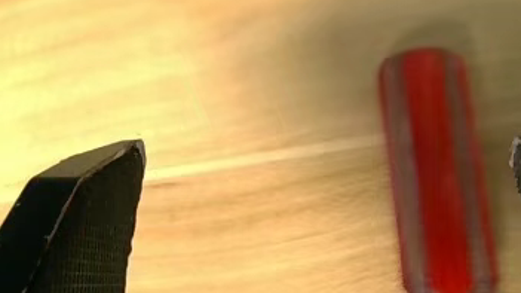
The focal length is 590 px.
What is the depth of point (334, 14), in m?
0.188
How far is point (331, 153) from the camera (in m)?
0.177
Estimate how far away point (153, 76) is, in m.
0.196
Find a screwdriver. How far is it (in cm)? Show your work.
Position in the image: (446, 238)
Edge pixels: (401, 261), (492, 249)
Apparent span = √((492 − 401)² + (261 − 249)²) = 92 px
Physical span ≈ 2.5 cm
Distance from the camera = focal length × physical span ÷ apparent span = 590 × 2.5 ÷ 92 = 16.0 cm
